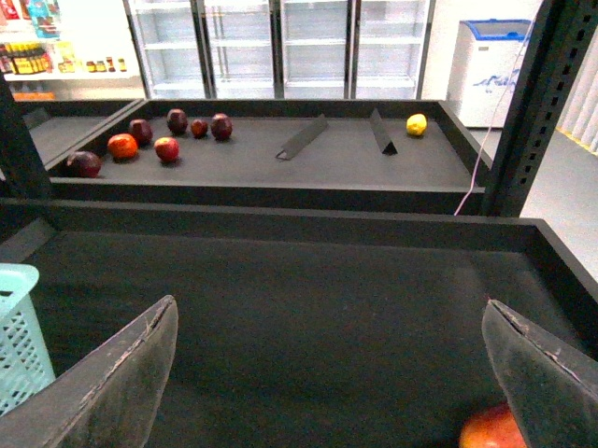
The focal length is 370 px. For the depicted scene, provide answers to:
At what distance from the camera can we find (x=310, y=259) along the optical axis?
0.739 metres

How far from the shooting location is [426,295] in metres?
0.653

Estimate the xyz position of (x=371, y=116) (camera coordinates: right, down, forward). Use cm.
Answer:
(26.5, -40.9, 135.2)

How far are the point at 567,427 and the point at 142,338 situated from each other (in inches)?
3.49

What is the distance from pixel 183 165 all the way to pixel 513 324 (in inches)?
41.25

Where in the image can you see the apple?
[491,431]

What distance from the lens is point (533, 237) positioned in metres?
0.706

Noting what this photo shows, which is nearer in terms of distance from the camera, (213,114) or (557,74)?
(557,74)

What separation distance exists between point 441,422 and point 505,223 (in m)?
0.416

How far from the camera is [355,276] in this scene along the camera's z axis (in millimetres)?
696

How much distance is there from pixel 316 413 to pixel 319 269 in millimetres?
286

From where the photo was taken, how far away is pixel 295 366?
1.772 ft

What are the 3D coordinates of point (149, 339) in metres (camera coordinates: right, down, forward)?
(-0.033, 0.024, 0.082)

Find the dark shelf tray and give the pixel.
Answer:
(308, 281)

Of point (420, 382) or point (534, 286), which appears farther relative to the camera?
point (534, 286)

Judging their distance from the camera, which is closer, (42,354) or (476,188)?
(42,354)

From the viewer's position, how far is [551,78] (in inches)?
23.10

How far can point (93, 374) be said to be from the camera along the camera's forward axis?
69 millimetres

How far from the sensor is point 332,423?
47.1 centimetres
